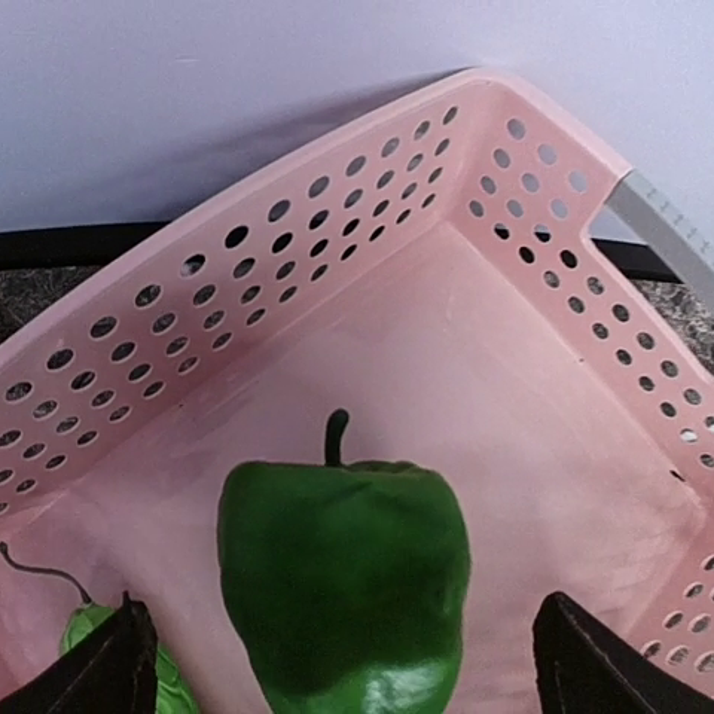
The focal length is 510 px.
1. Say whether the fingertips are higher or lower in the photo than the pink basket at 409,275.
The fingertips are lower in the photo.
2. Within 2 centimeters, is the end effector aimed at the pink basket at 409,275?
No.
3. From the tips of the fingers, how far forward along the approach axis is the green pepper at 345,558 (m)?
It's 0.019 meters.
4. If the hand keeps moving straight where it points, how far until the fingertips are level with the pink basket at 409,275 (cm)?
That'd be 14.9 centimeters.
